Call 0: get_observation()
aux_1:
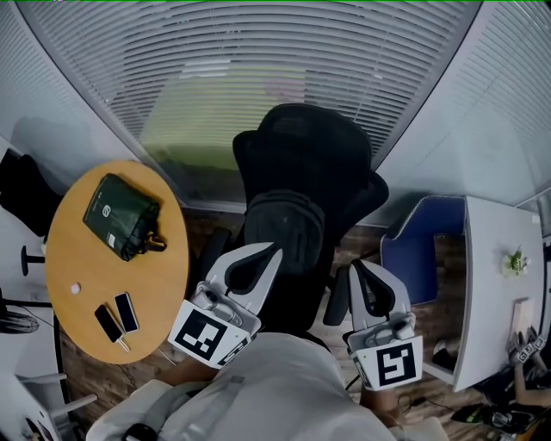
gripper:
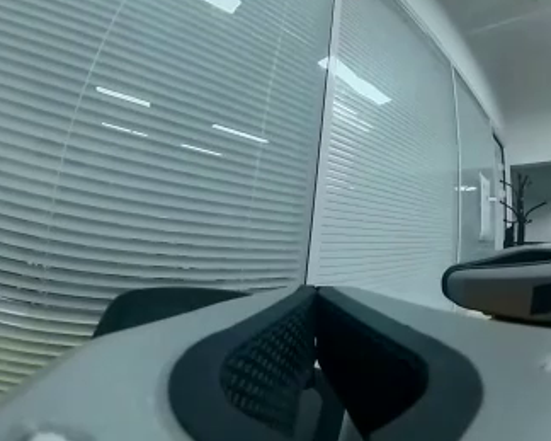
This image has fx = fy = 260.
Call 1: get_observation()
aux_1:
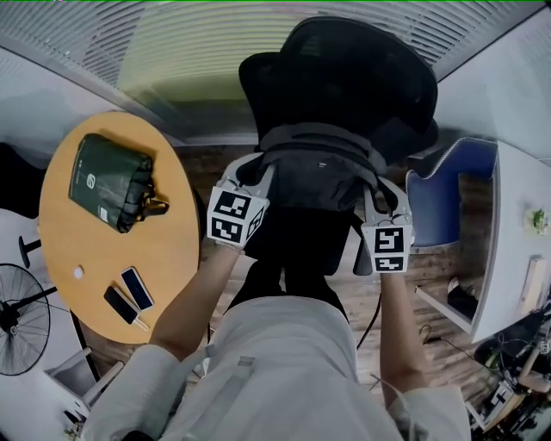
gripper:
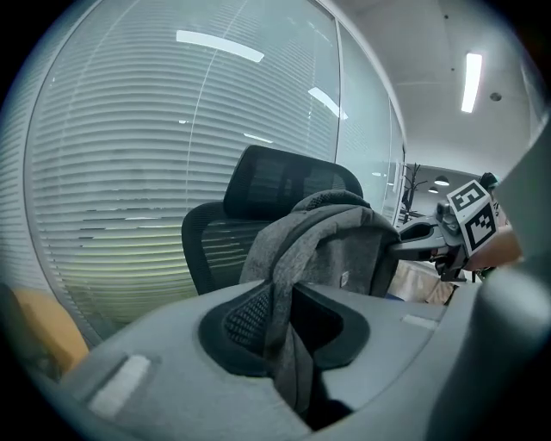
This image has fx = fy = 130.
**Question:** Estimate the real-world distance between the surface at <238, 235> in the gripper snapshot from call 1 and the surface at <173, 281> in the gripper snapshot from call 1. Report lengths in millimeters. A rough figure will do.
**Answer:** 236

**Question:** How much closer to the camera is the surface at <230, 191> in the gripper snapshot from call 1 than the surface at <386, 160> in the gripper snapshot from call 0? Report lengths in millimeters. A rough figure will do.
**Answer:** 591

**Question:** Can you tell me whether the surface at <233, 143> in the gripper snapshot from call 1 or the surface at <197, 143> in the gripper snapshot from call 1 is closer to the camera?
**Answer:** surface at <197, 143> in the gripper snapshot from call 1

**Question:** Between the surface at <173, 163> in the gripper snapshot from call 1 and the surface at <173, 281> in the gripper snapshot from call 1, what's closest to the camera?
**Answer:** surface at <173, 163> in the gripper snapshot from call 1

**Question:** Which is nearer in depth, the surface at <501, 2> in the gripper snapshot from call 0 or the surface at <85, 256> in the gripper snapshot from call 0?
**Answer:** surface at <85, 256> in the gripper snapshot from call 0

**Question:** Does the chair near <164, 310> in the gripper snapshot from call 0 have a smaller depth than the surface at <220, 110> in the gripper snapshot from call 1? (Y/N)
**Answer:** N

